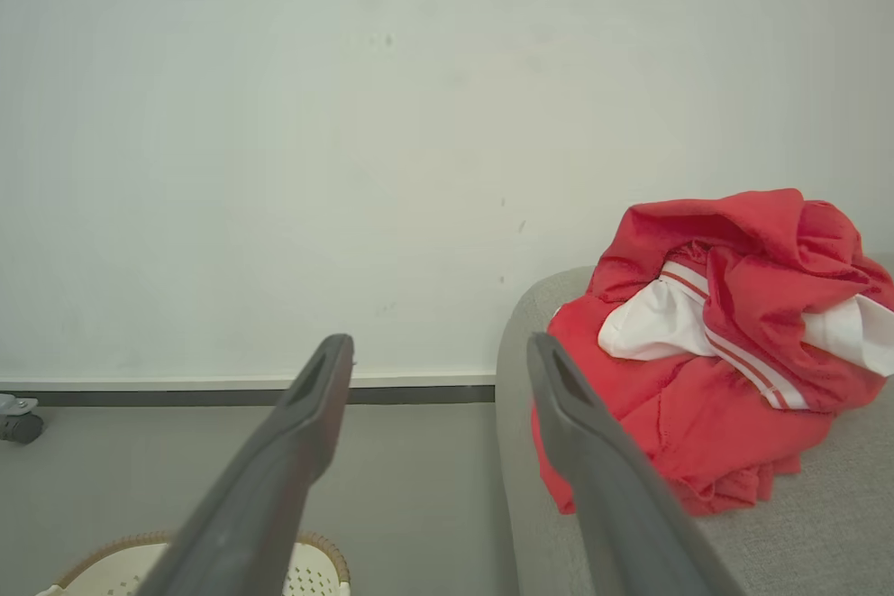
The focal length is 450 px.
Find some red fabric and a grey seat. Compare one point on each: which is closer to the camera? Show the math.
Red fabric: pixel (769, 242), depth ≈ 26.5 cm
Grey seat: pixel (889, 533), depth ≈ 21.9 cm
Comparison: 21.9 < 26.5
Closer: grey seat
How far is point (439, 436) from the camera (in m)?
0.78
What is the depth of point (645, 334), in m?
0.33
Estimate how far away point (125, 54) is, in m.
0.57
